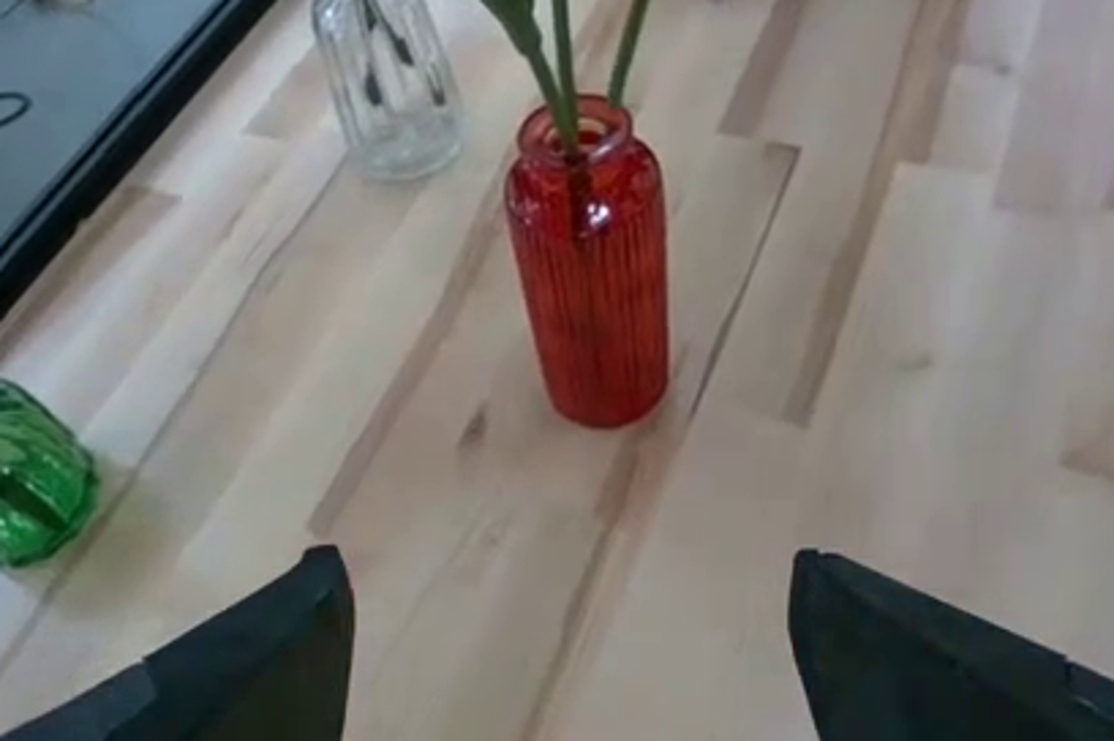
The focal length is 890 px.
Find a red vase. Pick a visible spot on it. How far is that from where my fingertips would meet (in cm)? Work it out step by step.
Where the fingertips would meet: at (577, 587), depth ≈ 11.0 cm
Red vase: at (586, 219), depth ≈ 27.5 cm
Forward = object depth - fingertip depth = 27.5 - 11.0 = 16.5 cm
Right of the fingertips ≈ 1.8 cm
Down from the fingertips ≈ -8.6 cm
Straight-line distance = √(forward² + right² + down²) = √(16.5² + 1.8² + (-8.6)²) = 18.7 cm
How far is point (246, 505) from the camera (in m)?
0.378
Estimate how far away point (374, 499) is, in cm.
36.8
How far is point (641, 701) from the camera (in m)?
0.305
